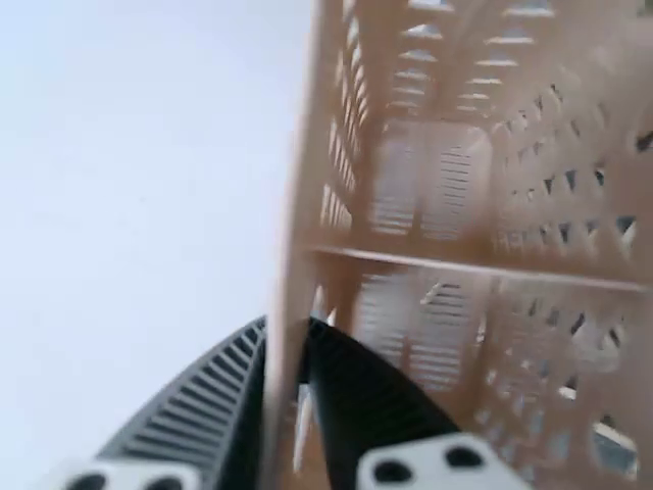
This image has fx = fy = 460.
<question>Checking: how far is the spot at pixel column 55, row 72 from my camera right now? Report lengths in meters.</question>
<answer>about 0.338m</answer>
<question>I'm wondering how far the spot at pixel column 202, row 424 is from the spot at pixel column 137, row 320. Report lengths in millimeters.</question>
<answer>about 362mm</answer>
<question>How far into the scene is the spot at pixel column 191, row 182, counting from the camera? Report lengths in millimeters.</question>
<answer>about 393mm</answer>
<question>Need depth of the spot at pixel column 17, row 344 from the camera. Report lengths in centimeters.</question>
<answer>about 39.2cm</answer>
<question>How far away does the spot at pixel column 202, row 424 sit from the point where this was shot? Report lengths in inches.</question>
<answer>about 3.4in</answer>
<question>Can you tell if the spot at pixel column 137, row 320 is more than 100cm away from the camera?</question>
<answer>nope</answer>
